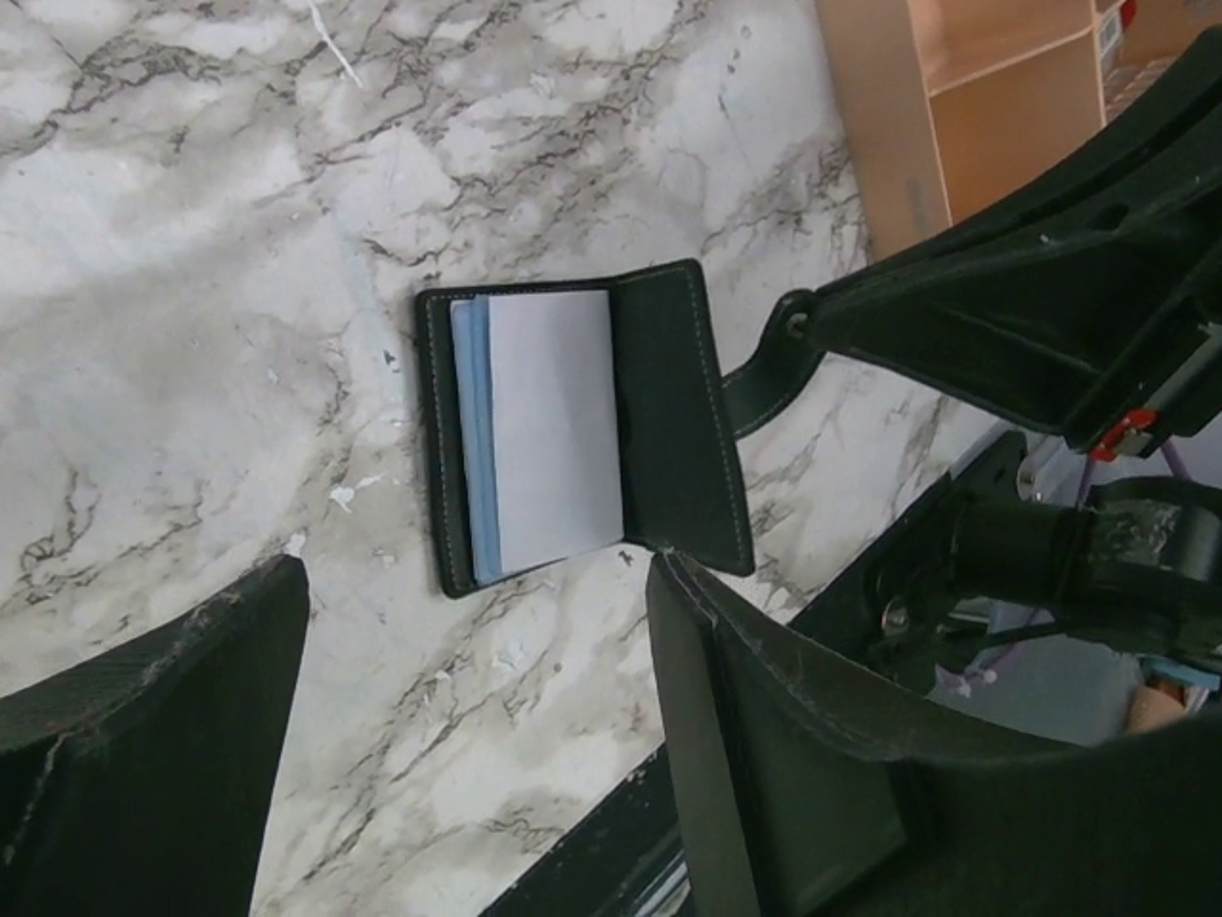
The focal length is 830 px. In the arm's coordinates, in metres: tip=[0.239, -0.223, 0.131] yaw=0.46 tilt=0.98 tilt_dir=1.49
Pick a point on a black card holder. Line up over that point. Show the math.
Black card holder: pixel (678, 449)
Going straight down, the gripper lands at: (246, 507)
Gap right in the picture: about 0.134 m
Gap up in the picture: about 0.015 m
Picture right, in the arm's axes = (cos(yaw), sin(yaw)) = (cos(0.46), sin(0.46)) = (0.896, 0.444)
Picture up, in the arm's axes = (-sin(yaw), cos(yaw)) = (-0.444, 0.896)
Move = gap right * picture right + gap up * picture up = 0.134 * (0.896, 0.444) + 0.015 * (-0.444, 0.896) = (0.113, 0.073) m
Target = tip + move = (0.239, -0.223) + (0.113, 0.073) = (0.352, -0.150) m
Distance to move = sqrt(0.113^2 + 0.073^2) = 0.135 m
Already lined up (within 0.02 m)? 0.135 >= 0.02, so no
